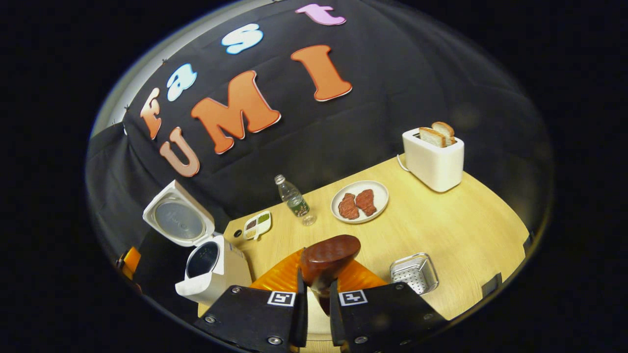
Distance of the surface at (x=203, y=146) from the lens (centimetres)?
59.0 centimetres
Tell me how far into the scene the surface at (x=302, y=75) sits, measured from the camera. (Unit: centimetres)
49.2 centimetres
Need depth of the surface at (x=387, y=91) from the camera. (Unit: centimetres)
53.5 centimetres
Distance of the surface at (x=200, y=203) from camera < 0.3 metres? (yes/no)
No
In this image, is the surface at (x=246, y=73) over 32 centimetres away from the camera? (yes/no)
Yes
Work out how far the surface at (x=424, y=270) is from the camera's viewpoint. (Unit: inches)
7.9 inches
